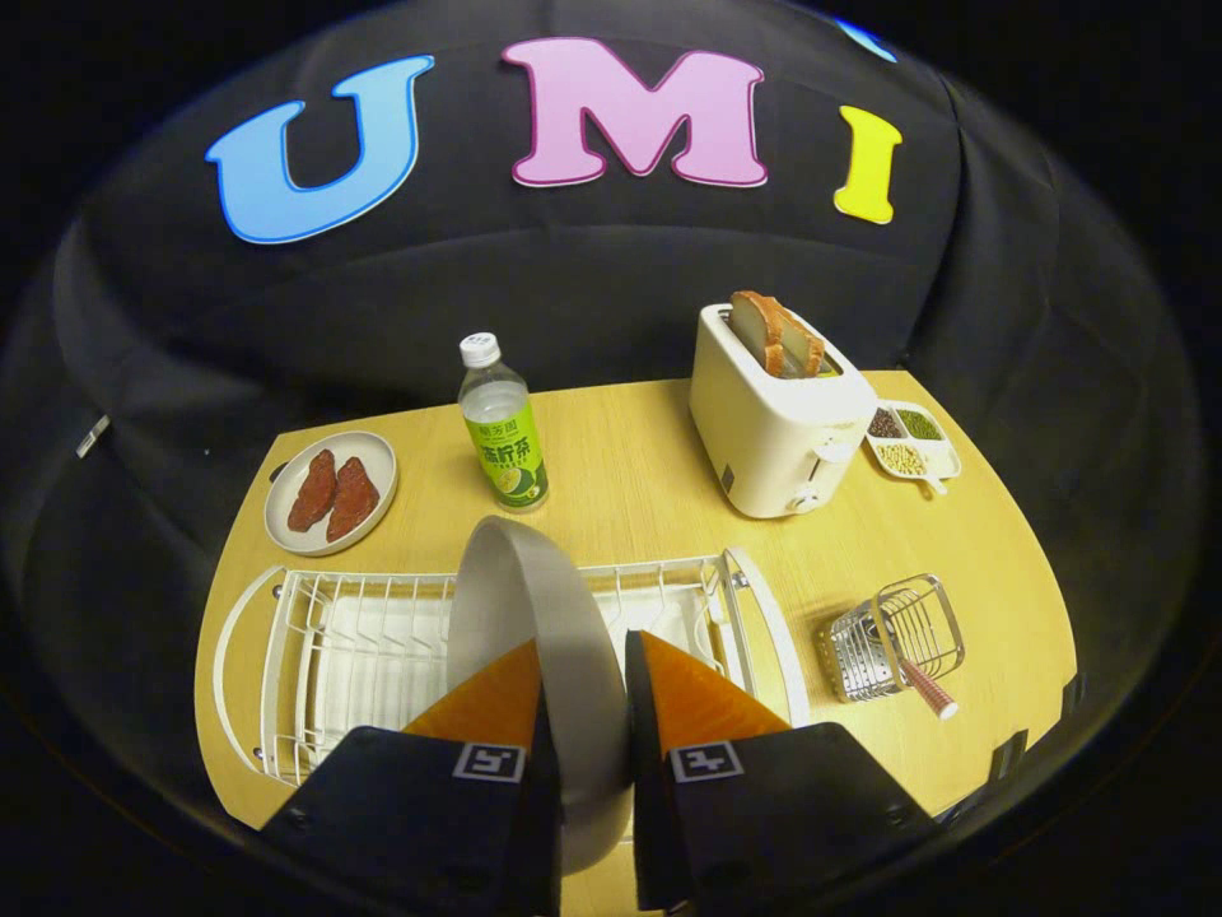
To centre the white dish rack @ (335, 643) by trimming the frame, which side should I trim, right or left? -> right
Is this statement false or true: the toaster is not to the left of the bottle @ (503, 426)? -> true
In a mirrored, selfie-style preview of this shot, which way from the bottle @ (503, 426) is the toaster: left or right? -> left
